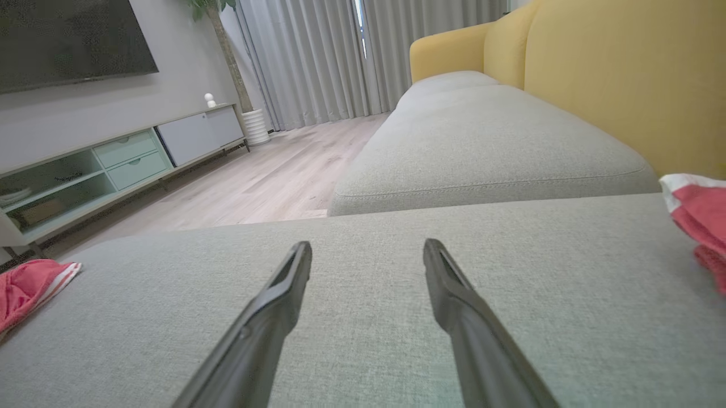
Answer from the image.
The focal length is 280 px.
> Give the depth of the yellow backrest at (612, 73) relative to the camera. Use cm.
It's roughly 55 centimetres from the lens.
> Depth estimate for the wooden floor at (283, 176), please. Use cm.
About 190 centimetres from the camera.
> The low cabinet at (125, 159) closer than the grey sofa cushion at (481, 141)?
no
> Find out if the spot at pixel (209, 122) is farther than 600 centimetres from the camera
no
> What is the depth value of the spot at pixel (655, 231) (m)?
The spot at pixel (655, 231) sits about 0.21 metres away.
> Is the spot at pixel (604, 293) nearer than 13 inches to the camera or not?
yes
